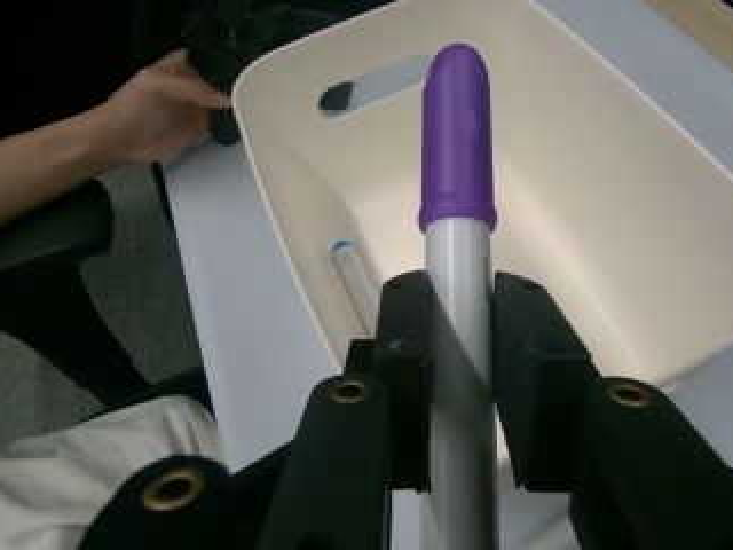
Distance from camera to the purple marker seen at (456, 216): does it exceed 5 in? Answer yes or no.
no
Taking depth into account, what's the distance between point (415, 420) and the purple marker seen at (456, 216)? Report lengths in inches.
1.8
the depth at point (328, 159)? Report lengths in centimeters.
36.6
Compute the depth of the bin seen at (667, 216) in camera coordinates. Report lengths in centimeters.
24.7
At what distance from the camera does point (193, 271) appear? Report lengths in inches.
16.3
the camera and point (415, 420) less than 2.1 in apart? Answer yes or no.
no
